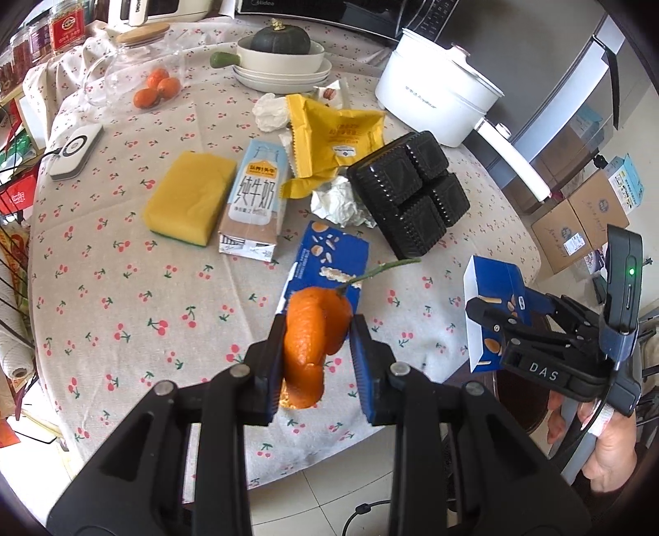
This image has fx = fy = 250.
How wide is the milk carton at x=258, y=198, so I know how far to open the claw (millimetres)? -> Roughly 48 millimetres.
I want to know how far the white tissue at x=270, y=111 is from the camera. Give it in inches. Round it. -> Somewhere near 11 inches.
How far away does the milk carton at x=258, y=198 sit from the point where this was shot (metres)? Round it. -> Close to 0.20 metres.
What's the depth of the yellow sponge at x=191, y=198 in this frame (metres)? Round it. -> That's 0.19 metres.
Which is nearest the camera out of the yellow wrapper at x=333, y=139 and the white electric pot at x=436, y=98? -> The closer one is the yellow wrapper.
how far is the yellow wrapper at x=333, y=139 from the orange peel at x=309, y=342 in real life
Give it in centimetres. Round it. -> My estimate is 20 centimetres.
